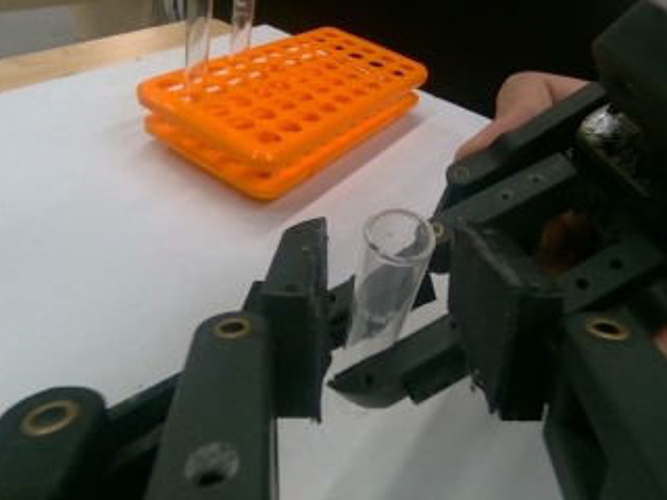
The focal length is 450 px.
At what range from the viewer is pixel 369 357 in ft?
0.403

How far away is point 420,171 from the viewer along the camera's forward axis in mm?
384

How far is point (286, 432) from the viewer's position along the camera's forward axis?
0.203 metres

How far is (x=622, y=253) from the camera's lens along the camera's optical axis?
0.371 feet

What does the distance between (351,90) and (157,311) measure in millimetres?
233

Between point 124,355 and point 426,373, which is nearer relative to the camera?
point 426,373

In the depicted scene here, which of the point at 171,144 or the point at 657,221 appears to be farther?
the point at 171,144

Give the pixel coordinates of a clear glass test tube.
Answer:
[386, 273]

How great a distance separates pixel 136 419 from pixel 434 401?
0.610 feet

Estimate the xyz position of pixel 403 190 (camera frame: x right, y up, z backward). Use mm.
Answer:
(56, 47, -359)

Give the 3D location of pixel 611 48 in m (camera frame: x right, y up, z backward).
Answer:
(0.059, 0.043, -0.094)

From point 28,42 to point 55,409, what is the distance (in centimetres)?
220.3

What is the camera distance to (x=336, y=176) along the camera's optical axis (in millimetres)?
357

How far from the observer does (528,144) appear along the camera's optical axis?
0.439ft

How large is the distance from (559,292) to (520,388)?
19 mm

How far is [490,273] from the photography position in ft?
0.266

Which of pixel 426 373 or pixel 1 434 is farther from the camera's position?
pixel 426 373

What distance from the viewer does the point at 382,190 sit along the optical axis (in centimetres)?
35.4
